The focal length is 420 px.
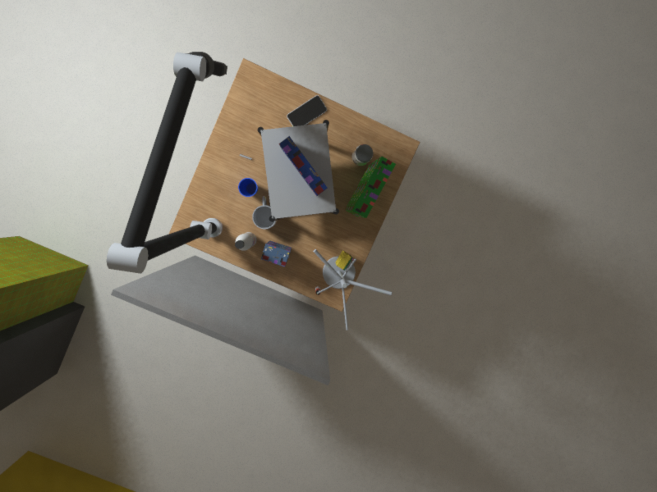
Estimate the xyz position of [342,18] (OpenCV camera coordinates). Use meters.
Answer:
(0.073, -1.228, 2.258)

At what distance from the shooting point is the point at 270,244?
1541 mm

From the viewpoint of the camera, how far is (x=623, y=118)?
7.786 feet

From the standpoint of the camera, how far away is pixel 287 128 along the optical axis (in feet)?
4.062

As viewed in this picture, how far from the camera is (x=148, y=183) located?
3.017 feet

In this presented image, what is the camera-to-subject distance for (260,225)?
1.665 meters

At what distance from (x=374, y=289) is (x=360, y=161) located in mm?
473

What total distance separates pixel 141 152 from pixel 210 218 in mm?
947

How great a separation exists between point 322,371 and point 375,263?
1.020 metres

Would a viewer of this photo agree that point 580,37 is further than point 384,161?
Yes

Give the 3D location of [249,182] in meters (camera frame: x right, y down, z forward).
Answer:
(-0.307, -0.247, 1.626)

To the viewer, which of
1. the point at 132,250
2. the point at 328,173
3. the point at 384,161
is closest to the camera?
the point at 132,250

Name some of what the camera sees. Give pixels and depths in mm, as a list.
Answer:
- box (369, 187): 1368 mm
- mug (263, 216): 1662 mm
- bottle (245, 241): 1497 mm
- cup (247, 187): 1649 mm

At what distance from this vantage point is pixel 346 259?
157.7cm

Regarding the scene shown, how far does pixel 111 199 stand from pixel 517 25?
242.5cm

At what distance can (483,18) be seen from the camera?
2290mm

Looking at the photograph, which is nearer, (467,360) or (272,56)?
(272,56)

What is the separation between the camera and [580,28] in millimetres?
2316
